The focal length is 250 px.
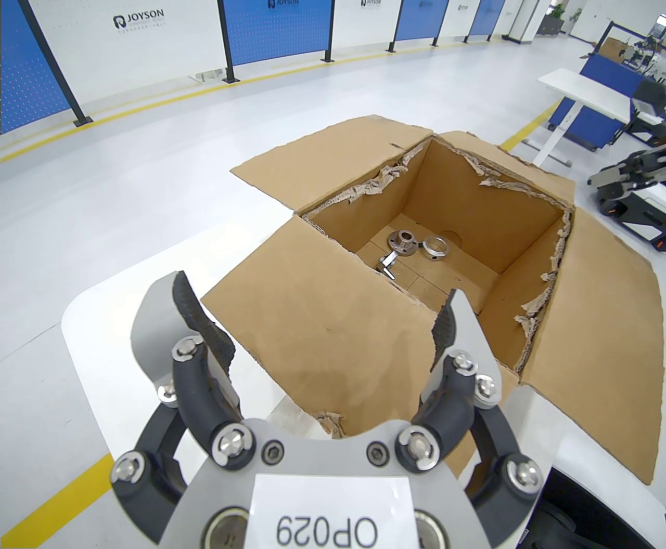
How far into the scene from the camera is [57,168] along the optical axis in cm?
152.6

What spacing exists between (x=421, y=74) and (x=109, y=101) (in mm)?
3453

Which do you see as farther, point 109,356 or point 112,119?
point 112,119

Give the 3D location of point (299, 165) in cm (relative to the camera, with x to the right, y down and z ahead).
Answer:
(-2.9, -14.0, 30.0)

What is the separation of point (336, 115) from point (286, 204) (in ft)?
7.925

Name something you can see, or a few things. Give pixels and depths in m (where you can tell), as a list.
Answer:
- metal ring (433, 248)
- metal flange (402, 240): 0.447 m
- small bracket (386, 262): 0.408 m

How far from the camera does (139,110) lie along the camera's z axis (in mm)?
2040

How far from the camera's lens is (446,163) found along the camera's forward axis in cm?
39.9

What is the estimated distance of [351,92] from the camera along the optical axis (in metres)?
2.539

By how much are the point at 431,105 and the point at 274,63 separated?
1.923m

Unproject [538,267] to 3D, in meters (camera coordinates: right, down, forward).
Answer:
(0.257, -0.016, 0.287)

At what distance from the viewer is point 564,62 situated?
13.186 feet

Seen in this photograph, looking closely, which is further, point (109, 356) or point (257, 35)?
point (257, 35)

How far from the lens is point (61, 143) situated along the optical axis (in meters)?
1.700

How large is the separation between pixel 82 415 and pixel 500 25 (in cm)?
778.6

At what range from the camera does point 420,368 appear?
178 millimetres

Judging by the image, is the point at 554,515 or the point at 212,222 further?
the point at 212,222

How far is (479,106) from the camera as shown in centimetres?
263.6
